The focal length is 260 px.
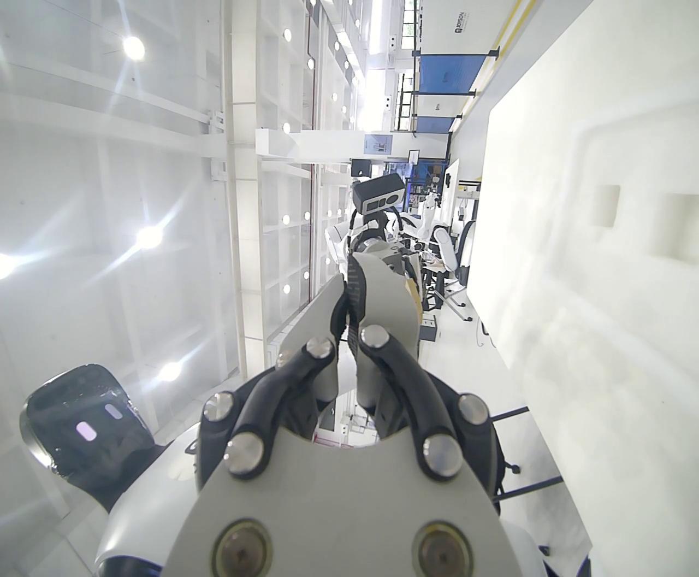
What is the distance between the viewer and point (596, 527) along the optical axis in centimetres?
23.5

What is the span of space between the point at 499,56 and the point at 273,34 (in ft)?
10.740

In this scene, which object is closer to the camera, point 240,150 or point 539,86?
point 539,86

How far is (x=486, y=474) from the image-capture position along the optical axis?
0.061 m

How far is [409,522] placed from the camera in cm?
5.0

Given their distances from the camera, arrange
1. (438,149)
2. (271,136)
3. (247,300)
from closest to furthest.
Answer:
(271,136)
(247,300)
(438,149)

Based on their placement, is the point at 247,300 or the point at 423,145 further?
the point at 423,145

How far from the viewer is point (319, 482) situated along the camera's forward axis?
56 millimetres

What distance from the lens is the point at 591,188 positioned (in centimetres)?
26.5

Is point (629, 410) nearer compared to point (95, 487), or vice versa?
point (629, 410)

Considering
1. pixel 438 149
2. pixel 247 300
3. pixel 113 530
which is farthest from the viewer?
pixel 438 149

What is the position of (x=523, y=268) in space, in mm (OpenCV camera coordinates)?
(333, -16, 494)

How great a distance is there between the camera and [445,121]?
16.115 ft

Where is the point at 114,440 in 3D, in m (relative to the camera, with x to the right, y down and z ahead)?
(-0.417, 0.289, 0.425)

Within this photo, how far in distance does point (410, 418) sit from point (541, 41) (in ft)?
10.507

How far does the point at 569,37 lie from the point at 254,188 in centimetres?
393.6

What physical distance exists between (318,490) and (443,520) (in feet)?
0.086

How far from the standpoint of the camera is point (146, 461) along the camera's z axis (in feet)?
1.464

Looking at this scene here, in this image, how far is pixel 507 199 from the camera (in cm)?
59.5

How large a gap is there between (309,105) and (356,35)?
2028mm

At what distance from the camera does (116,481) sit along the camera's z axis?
40.7 centimetres

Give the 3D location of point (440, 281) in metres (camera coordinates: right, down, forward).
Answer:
(1.181, 0.054, 3.410)

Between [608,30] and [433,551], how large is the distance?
0.507 metres
